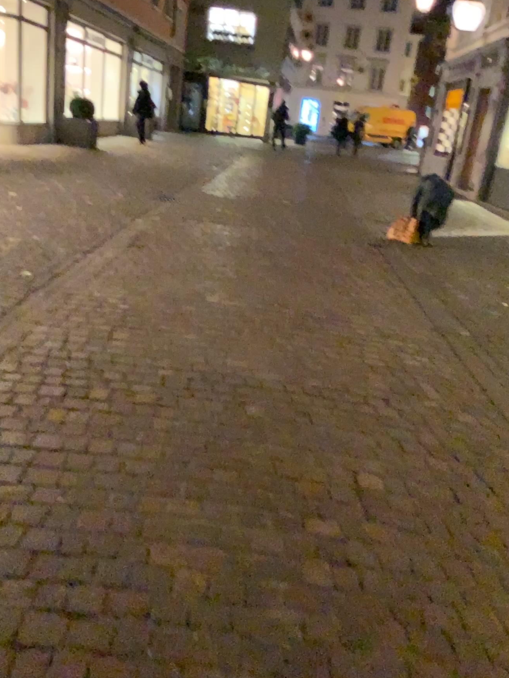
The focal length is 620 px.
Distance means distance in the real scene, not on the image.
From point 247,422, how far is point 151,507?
0.75 meters

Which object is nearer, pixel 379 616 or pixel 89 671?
pixel 89 671

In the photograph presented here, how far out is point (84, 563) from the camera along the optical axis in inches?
69.1

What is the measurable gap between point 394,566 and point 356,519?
0.23m

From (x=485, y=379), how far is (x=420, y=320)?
105cm

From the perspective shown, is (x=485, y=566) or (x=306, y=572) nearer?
(x=306, y=572)

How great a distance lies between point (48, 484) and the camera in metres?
2.09

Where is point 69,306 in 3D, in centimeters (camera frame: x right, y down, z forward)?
(-118, -21, 391)

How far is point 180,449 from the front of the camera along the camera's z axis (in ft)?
7.85

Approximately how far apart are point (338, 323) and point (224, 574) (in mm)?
2697

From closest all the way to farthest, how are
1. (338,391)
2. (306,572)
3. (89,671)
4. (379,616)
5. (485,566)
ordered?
1. (89,671)
2. (379,616)
3. (306,572)
4. (485,566)
5. (338,391)

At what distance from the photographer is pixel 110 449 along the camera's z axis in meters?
2.34

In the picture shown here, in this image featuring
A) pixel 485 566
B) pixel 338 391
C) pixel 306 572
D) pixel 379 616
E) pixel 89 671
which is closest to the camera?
pixel 89 671

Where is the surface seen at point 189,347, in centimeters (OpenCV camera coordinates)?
(-37, 5, 345)

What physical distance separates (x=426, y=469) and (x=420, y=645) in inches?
38.3

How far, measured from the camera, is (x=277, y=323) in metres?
4.06

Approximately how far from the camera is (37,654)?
1458 mm

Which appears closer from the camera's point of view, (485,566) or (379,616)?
(379,616)

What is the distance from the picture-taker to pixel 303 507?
2153 mm

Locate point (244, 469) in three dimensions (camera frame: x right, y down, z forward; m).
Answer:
(-0.04, 0.49, 2.32)

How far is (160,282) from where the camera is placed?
4.60 m

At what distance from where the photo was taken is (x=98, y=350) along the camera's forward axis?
327 centimetres

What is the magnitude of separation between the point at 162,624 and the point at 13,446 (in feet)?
3.37
